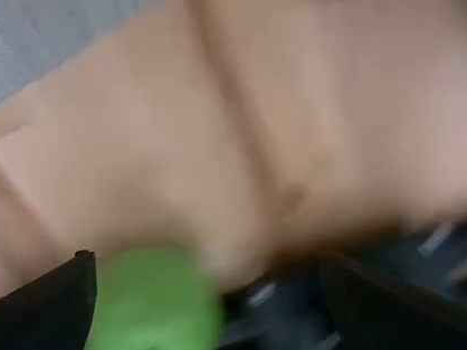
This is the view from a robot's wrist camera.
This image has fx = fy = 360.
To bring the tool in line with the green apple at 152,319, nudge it left.
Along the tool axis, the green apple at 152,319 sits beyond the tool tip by 3in.
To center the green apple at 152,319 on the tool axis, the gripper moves 1in to the left and 3in down.
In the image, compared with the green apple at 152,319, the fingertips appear higher.
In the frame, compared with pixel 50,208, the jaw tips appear lower.
